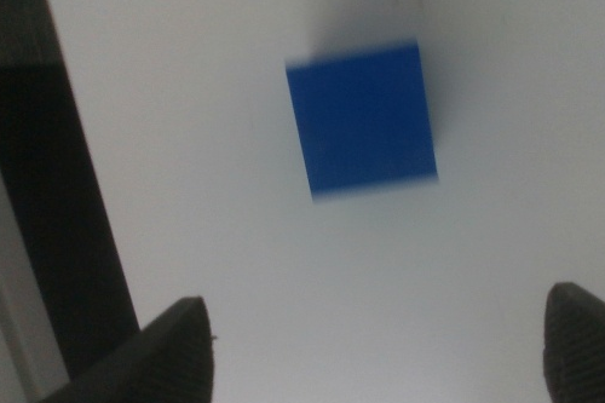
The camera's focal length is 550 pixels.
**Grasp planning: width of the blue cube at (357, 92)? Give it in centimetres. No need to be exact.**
About 5 centimetres across.

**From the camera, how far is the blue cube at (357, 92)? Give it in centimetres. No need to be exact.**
Around 20 centimetres.

